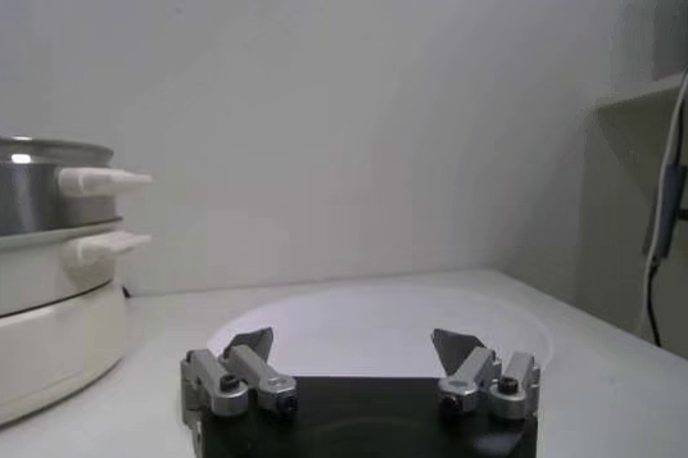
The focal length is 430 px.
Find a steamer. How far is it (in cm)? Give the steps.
Location: (8, 258)
Edge pixels: (34, 139), (34, 411)
Span in the image = 411 - 139 = 272 px
True span: about 21.4 cm
Depth = focal length * true span / span in the image = 430 * 21.4 / 272 = 33.8 cm
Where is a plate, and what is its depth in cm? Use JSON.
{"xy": [381, 327], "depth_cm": 47.9}
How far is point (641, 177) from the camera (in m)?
0.758
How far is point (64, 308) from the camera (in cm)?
35.6
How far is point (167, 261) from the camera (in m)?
0.719
